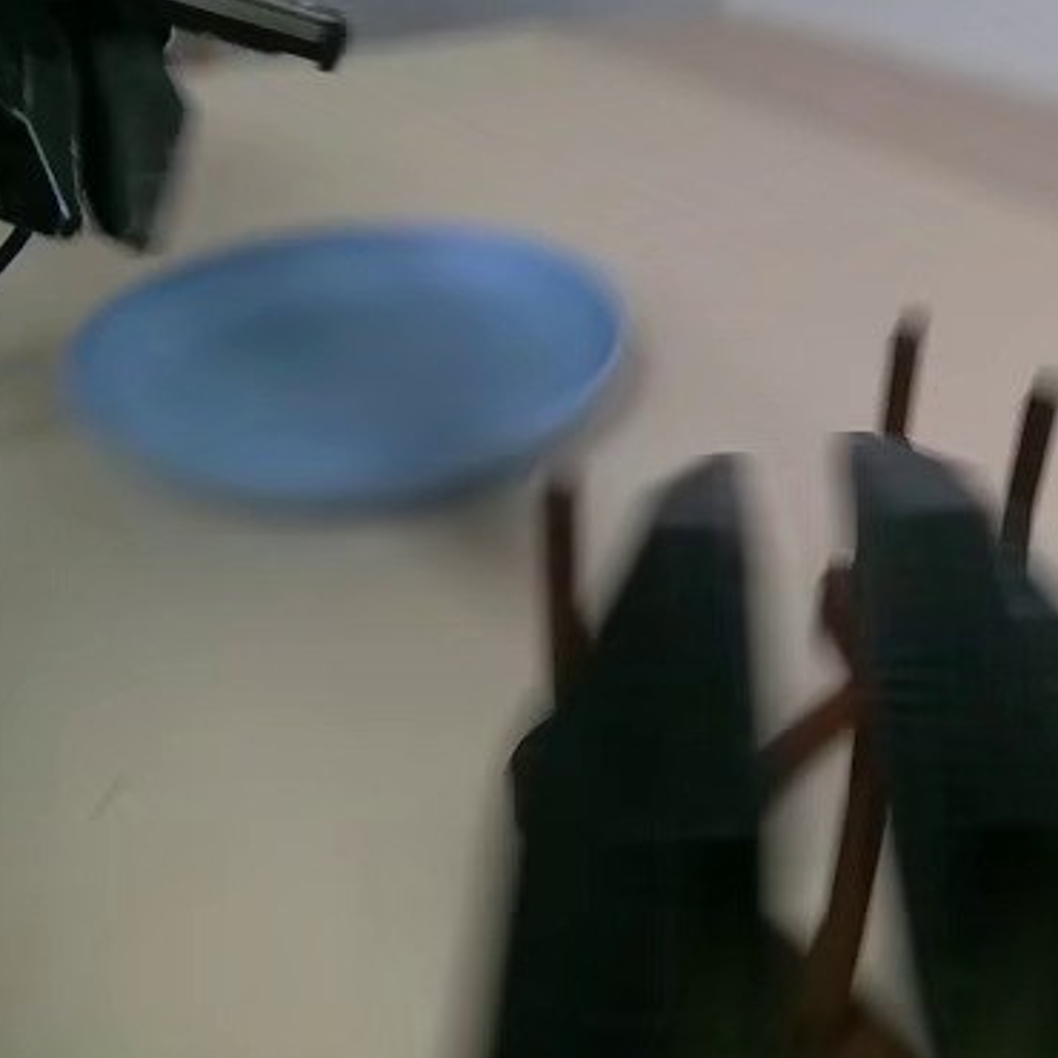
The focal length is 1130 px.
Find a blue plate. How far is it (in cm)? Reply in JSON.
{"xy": [498, 364], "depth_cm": 43.3}
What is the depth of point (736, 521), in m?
0.09
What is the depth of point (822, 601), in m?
0.32
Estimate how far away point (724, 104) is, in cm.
75.6
